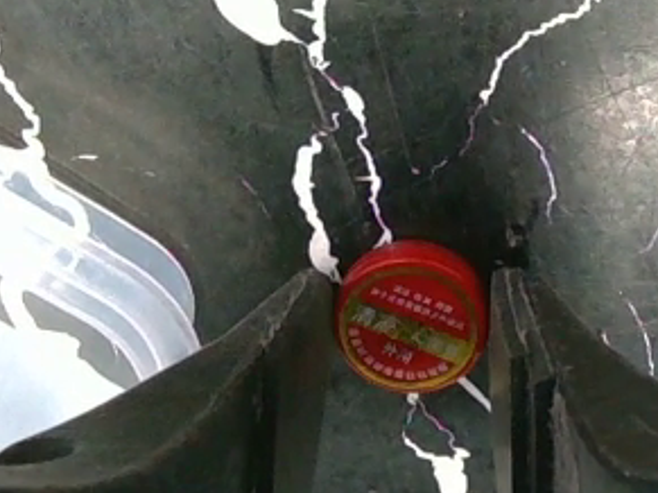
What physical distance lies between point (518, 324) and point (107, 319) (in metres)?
0.08

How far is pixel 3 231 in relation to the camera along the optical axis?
157mm

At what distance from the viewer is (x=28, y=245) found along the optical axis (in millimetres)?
158

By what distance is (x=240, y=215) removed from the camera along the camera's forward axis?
150mm

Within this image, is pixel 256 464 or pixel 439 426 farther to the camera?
pixel 439 426

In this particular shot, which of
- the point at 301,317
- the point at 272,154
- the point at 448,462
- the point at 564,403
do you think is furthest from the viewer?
the point at 448,462

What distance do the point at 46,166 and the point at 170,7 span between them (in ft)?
0.11

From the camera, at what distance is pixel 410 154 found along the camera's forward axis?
0.14 metres

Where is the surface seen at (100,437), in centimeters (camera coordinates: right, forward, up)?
(-1.9, 8.1, -1.6)

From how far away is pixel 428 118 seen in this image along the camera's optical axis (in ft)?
0.45

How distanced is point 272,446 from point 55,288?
3.16 inches

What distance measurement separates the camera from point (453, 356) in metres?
0.15

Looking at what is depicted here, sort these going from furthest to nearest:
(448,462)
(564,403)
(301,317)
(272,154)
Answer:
1. (448,462)
2. (272,154)
3. (301,317)
4. (564,403)

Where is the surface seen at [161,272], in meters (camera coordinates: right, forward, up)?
(-0.028, 0.157, -0.004)

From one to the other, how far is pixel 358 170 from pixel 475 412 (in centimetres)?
5.1

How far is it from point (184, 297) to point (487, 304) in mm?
52

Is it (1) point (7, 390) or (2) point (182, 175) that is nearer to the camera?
(2) point (182, 175)

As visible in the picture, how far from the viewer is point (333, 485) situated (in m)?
0.17

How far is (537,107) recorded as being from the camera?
0.14 m

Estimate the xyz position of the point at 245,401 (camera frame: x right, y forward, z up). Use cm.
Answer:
(-0.8, 9.4, -1.6)

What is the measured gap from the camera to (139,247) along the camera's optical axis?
0.15 metres

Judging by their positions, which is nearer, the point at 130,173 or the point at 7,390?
the point at 130,173
